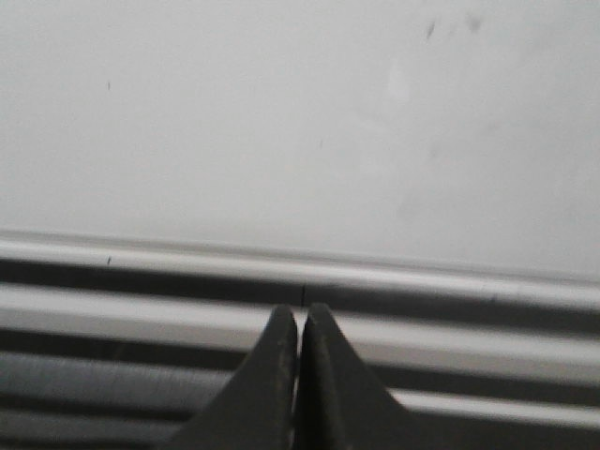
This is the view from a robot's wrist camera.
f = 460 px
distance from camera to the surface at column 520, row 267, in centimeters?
The surface at column 520, row 267 is at a depth of 26.0 centimeters.
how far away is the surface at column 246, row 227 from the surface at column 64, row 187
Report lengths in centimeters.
The straight-line distance between the surface at column 64, row 187 and the surface at column 246, row 227 is 10.3 centimeters.
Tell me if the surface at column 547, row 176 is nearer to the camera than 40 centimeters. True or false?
True.
